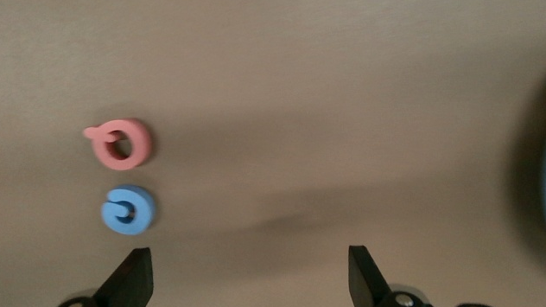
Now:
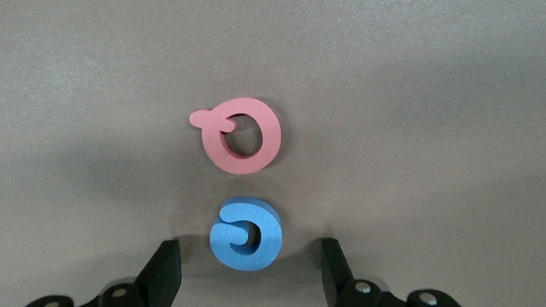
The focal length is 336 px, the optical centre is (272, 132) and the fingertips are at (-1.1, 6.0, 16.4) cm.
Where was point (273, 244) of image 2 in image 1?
[145, 216]
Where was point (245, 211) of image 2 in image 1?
[124, 194]
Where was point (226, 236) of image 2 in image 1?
[112, 211]
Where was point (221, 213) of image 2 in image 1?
[108, 195]
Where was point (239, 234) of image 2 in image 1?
[121, 210]
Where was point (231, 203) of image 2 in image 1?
[114, 189]
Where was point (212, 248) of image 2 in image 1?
[103, 219]
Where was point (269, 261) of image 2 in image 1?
[144, 228]
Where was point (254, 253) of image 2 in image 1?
[133, 223]
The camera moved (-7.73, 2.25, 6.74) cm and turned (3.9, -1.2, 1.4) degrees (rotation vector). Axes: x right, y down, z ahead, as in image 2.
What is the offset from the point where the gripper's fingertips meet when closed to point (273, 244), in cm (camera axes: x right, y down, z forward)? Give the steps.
Same point in image 1: (145, 216)
Lens distortion: small
Without the rotation = (145, 216) rotated by (-3.9, 1.2, -1.4) degrees = (153, 243)
Shift in x = 153 − 273 = -120 px
Pixels from centre = 153 − 272 = -119 px
Depth = (focal length × move right − pixels from centre × move ahead) ÷ shift = (336 × (-7.73) − (-119) × 6.74) ÷ (-120) = (-2597.28 − (-802.06)) ÷ (-120) = -1795.22 ÷ (-120) = 15.0 cm
Right of the camera = (x − centre x) × depth ÷ focal length = (273 − 272) × 15.0 ÷ 336 = 0.0 cm
Down from the camera = (y − centre y) × depth ÷ focal length = (244 − 132) × 15.0 ÷ 336 = 5.0 cm
Offset = (right, down, depth) − fingertips = (0.0, 5.0, 15.0) − (-1.1, 6.0, 16.4) = (1.1, -1.0, -1.4) cm
Is that point where the fingertips would close? maybe
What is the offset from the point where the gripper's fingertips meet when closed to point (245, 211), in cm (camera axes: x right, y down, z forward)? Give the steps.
Same point in image 1: (124, 194)
Lens distortion: small
Without the rotation = (124, 194) rotated by (-3.9, 1.2, -1.4) degrees = (132, 221)
Shift in x = 132 − 245 = -113 px
Pixels from centre = 132 − 272 = -140 px
Depth = (focal length × move right − pixels from centre × move ahead) ÷ shift = (336 × (-7.73) − (-140) × 6.74) ÷ (-113) = (-2597.28 − (-943.6)) ÷ (-113) = -1653.68 ÷ (-113) = 14.6 cm
Right of the camera = (x − centre x) × depth ÷ focal length = (245 − 272) × 14.6 ÷ 336 = -1.2 cm
Down from the camera = (y − centre y) × depth ÷ focal length = (211 − 132) × 14.6 ÷ 336 = 3.4 cm
Offset = (right, down, depth) − fingertips = (-1.2, 3.4, 14.6) − (-1.1, 6.0, 16.4) = (-0.1, -2.6, -1.8) cm
Is that point where the fingertips would close? no
